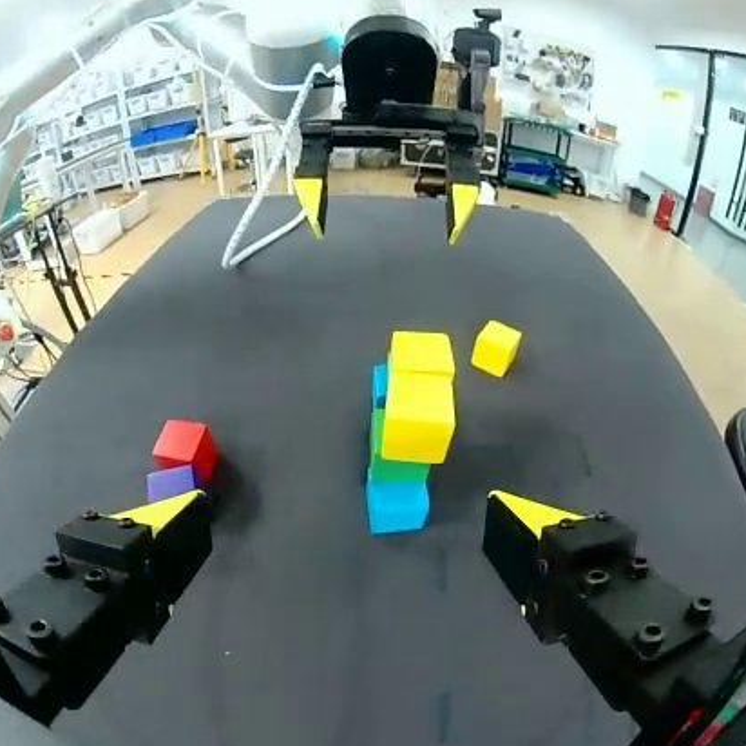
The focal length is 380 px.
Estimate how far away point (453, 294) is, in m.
0.400
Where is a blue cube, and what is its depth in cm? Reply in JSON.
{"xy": [399, 504], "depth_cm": 19.2}
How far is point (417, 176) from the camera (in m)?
3.473
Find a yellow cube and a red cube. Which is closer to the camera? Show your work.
Yellow cube: at (497, 344), depth ≈ 29.4 cm
Red cube: at (187, 440), depth ≈ 21.7 cm
Comparison: 21.7 < 29.4
Closer: red cube
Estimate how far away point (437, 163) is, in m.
3.344
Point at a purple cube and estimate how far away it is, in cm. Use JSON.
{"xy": [178, 480], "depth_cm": 19.5}
